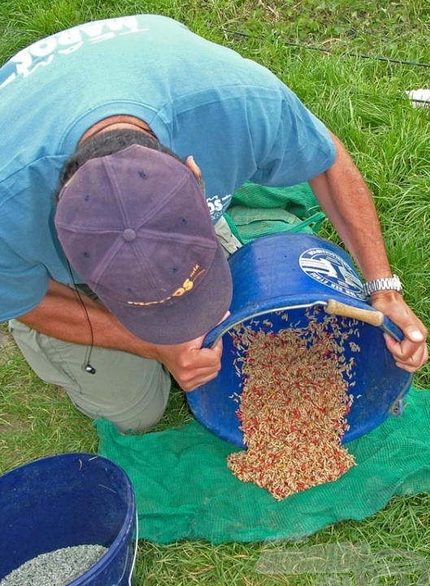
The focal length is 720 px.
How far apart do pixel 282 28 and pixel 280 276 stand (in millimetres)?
2211

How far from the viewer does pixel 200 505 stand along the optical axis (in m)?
2.56

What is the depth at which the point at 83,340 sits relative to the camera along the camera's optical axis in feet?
7.68

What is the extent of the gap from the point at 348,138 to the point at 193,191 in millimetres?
1972

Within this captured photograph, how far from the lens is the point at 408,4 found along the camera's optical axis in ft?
12.9

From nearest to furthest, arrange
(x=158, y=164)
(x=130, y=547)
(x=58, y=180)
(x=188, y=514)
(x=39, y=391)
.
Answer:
(x=158, y=164) < (x=58, y=180) < (x=130, y=547) < (x=188, y=514) < (x=39, y=391)

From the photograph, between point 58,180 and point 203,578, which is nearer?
point 58,180

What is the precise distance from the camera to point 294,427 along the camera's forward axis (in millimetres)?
2569

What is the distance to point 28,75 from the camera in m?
1.98

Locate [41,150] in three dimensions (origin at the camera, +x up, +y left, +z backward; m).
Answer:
(0.35, 0.42, -1.76)

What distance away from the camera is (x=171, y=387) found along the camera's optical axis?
115 inches

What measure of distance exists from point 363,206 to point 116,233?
116 centimetres

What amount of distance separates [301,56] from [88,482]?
2.51 metres

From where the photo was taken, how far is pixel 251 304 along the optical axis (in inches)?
80.4

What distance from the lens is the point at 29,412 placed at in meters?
2.92

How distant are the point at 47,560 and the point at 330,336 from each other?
127 cm

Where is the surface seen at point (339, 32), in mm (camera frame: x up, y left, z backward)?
(1420, -677, -3927)

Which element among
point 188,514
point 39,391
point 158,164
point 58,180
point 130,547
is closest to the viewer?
point 158,164

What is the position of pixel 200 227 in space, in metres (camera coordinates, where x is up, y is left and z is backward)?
(0.14, 0.03, -1.58)

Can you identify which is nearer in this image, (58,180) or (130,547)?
(58,180)

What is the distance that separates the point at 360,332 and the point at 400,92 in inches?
58.0

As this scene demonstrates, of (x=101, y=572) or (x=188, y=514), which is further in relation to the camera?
(x=188, y=514)

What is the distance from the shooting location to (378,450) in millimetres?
2631
